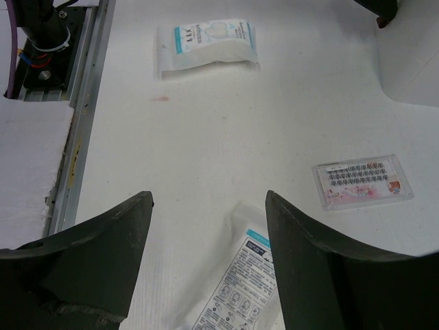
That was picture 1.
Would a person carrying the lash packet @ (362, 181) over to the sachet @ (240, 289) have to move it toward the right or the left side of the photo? left
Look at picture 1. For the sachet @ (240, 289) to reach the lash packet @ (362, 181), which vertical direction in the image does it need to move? up
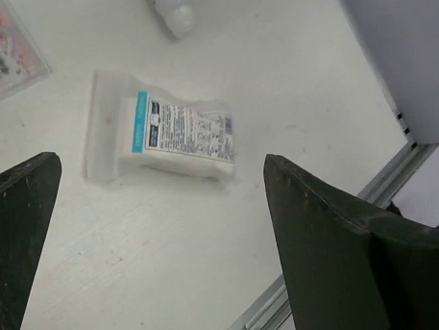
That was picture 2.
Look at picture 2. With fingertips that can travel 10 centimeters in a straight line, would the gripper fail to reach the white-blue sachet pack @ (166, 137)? yes
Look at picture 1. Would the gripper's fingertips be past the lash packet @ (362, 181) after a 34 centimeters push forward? yes
